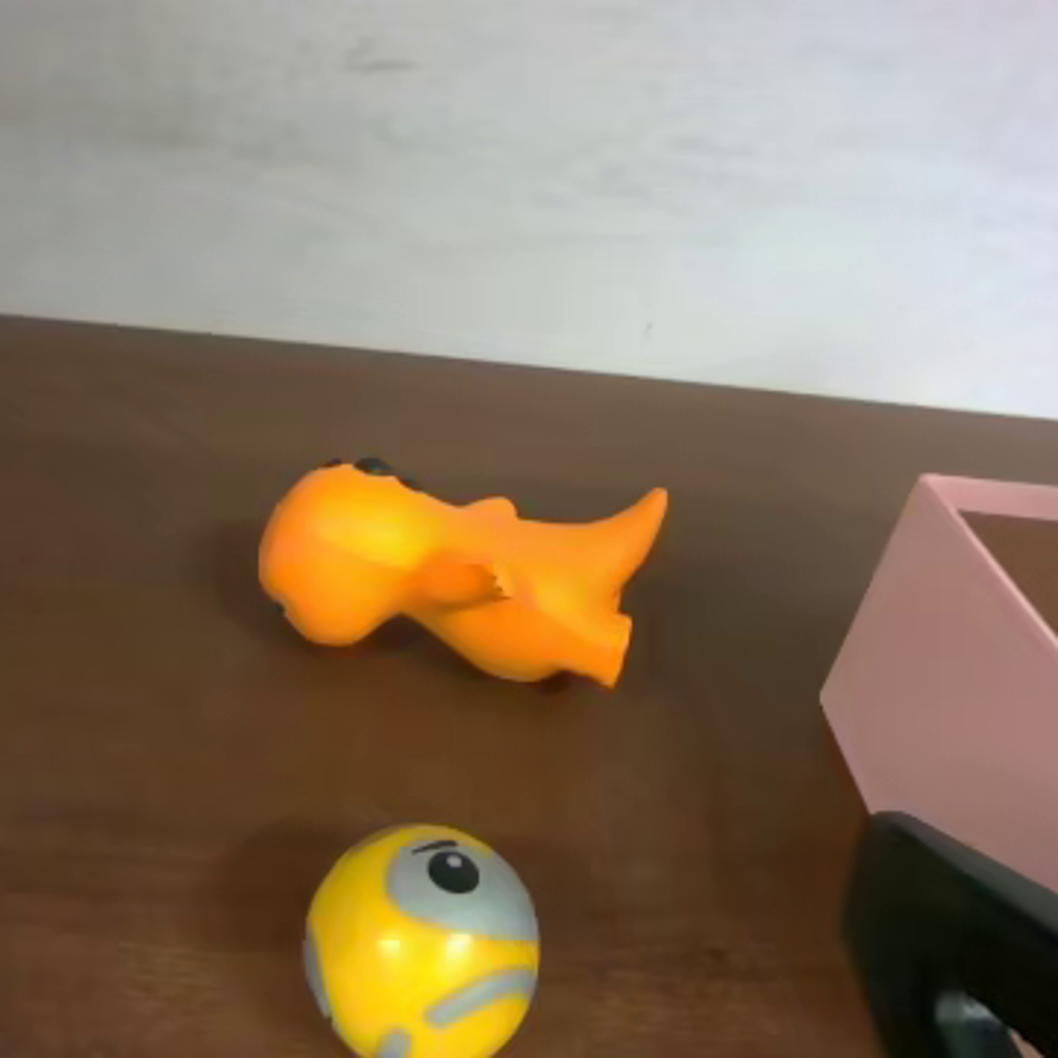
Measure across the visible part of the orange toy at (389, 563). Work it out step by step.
Real span ≈ 12.8 cm
Edge pixels: (263, 550), (622, 588)
Span in the image = √((622 - 263)² + (588 - 550)²) = 361 px
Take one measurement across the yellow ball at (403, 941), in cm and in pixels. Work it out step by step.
Real span ≈ 5.5 cm
Edge pixels: (307, 941), (536, 941)
Span in the image = 536 - 307 = 229 px
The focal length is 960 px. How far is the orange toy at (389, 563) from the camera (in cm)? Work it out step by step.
Depth = focal length · real span / span in the image = 960 · 12.8 / 361 = 34.0 cm
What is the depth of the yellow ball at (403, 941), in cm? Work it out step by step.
Depth = focal length · real span / span in the image = 960 · 5.5 / 229 = 23.1 cm
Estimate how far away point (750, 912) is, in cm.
28.6
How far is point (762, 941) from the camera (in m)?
0.277
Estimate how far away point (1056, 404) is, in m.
0.623
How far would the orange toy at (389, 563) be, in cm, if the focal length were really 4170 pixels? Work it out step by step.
Depth = focal length · real span / span in the image = 4170 · 12.8 / 361 = 147.9 cm
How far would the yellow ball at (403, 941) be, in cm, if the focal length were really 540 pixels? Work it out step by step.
Depth = focal length · real span / span in the image = 540 · 5.5 / 229 = 13.0 cm
